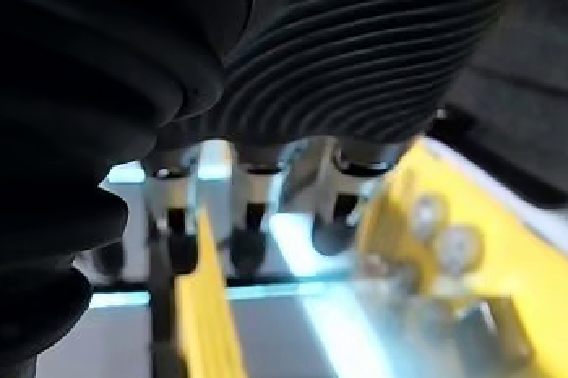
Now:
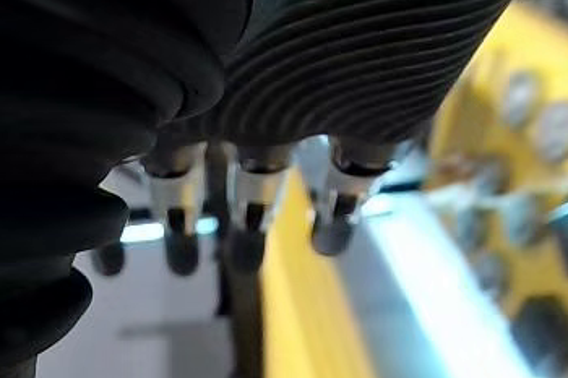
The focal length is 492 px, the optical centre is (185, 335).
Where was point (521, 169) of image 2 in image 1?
[429, 277]
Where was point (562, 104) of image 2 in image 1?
[460, 228]
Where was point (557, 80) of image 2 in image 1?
[455, 207]
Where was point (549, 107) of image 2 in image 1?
[450, 229]
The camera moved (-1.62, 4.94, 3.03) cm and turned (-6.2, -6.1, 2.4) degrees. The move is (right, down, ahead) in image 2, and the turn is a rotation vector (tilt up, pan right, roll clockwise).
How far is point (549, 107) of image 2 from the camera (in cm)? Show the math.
Match in image 1: (450, 229)
Lens distortion: small
With the camera's turn undone = (450, 229) rotated by (6.2, 6.1, -2.4) degrees = (526, 149)
Parallax in y = 149 - 107 = 42 px
Pixels from centre = 149 - 335 = -186 px
Depth = (focal length · move down - pixels from centre · move ahead) / parallax = (492 · 4.94 - (-186) · 3.03) / 42 = (2430.48 - (-563.58)) / 42 = 2994.06 / 42 = 71.3 cm
